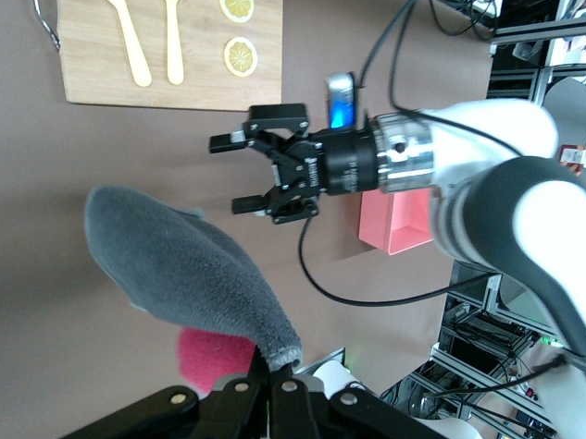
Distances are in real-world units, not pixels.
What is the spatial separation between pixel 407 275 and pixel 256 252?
61.9 centimetres

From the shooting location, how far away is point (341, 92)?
1.194 ft

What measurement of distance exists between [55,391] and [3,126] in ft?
1.241

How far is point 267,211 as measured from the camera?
42.9 cm

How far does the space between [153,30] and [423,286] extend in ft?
3.599

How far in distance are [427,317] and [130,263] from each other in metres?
1.323

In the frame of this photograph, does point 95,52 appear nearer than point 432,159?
No

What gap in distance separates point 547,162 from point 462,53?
0.889 metres

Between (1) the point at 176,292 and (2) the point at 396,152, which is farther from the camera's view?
(2) the point at 396,152

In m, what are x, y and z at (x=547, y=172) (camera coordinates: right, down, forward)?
(0.204, -0.038, 0.284)

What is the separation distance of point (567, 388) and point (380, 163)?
0.253m

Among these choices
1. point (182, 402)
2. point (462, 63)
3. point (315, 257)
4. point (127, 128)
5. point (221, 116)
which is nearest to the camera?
point (182, 402)

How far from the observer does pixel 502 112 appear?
345 mm

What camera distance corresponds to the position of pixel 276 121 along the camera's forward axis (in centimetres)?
34.9

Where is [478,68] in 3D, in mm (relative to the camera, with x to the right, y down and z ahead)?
(575, -468, 1103)

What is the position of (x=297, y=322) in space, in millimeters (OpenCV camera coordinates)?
(11, 242, 843)

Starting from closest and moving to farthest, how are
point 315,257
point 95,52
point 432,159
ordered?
point 432,159 < point 95,52 < point 315,257

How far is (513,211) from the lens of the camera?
11.07 inches

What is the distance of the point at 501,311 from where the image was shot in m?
1.826

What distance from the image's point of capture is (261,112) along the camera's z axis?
351 millimetres

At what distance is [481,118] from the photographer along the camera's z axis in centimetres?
34.7

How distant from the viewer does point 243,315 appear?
0.147 meters

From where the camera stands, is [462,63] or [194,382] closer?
[194,382]
